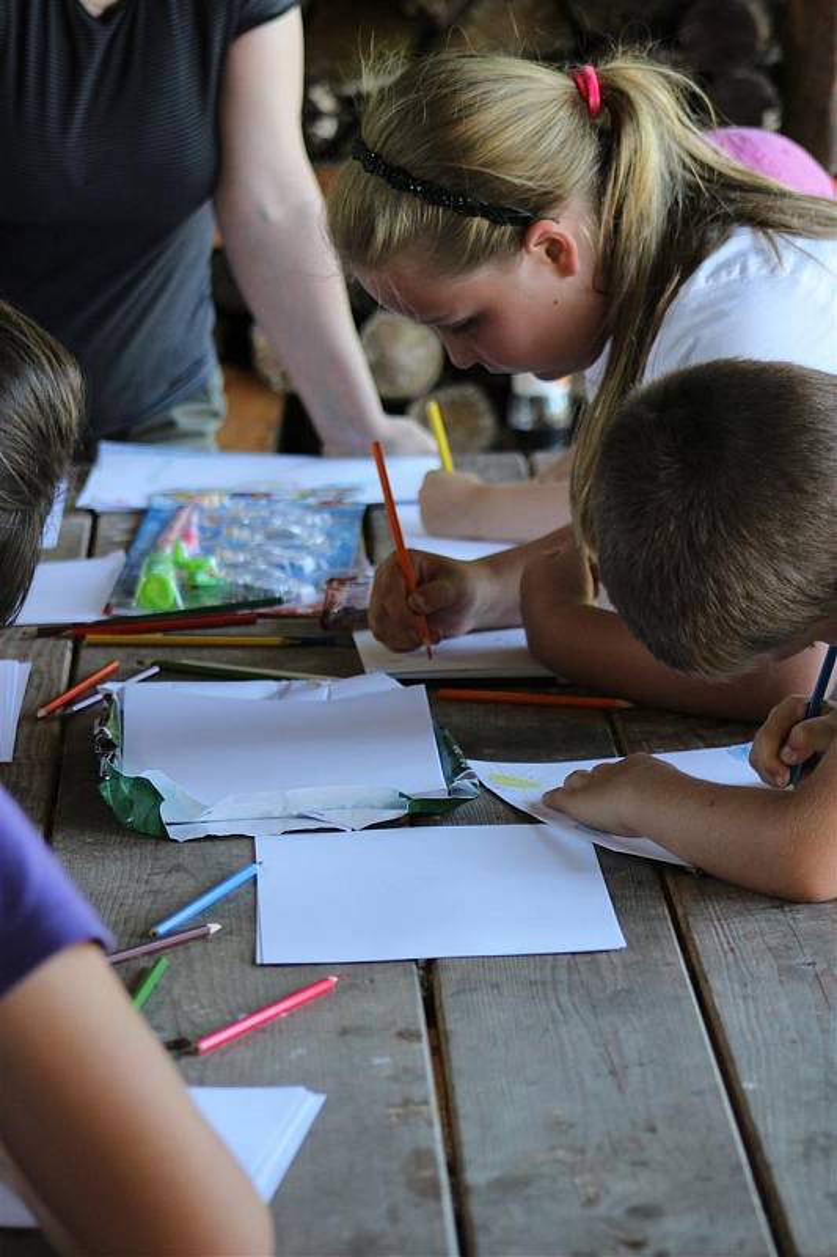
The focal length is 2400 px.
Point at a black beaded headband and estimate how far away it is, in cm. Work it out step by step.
Position in the image: (437, 190)
Edge pixels: (352, 156), (526, 225)
Size in the image = sqrt((526 - 352)^2 + (225 - 156)^2) = 187 px
Actual size ≈ 14.7 cm
Depth = focal length * actual size / size in the image = 2400 * 14.7 / 187 = 188.7 cm
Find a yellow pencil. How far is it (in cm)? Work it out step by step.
Position in the image: (184, 640)
Edge pixels: (84, 638), (296, 641)
Size in the image = sqrt((296 - 84)^2 + (641 - 638)^2) = 212 px
Actual size ≈ 17.7 cm
Depth = focal length * actual size / size in the image = 2400 * 17.7 / 212 = 200.4 cm
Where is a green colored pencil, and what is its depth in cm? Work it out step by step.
Position in the image: (233, 671)
Edge pixels: (143, 662), (338, 679)
Size in the image = sqrt((338 - 143)^2 + (679 - 662)^2) = 196 px
Actual size ≈ 15.8 cm
Depth = focal length * actual size / size in the image = 2400 * 15.8 / 196 = 193.5 cm
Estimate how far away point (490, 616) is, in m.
2.040
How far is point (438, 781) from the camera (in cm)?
175.1
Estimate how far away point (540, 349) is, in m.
1.957
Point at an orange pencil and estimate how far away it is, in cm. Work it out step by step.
Position in the image: (398, 535)
Edge pixels: (372, 442), (431, 657)
Size in the image = sqrt((431 - 372)^2 + (657 - 442)^2) = 223 px
Actual size ≈ 18.7 cm
Depth = focal length * actual size / size in the image = 2400 * 18.7 / 223 = 201.3 cm
